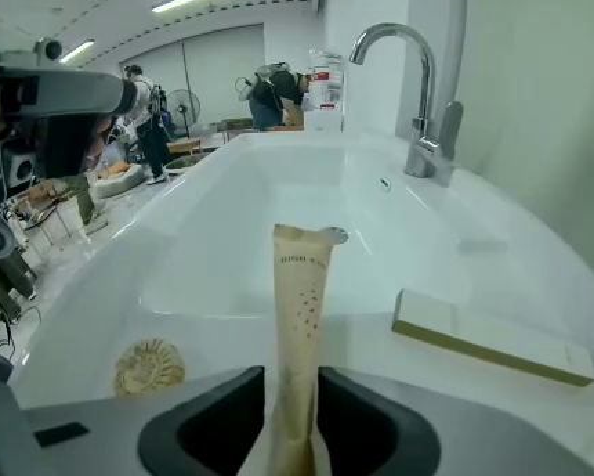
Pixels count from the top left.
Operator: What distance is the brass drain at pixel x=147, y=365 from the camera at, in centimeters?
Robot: 9.8 centimeters from the camera.
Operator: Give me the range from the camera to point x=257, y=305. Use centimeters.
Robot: Point x=257, y=305 sits about 31.3 centimeters away.
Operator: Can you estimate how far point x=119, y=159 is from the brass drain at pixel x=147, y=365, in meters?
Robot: They're about 4.681 meters apart.
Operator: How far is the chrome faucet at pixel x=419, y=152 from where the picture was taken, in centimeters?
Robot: Looks like 34.5 centimeters.
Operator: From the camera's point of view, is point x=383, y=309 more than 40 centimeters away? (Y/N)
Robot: N
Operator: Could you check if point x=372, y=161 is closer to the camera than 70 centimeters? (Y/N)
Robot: Y
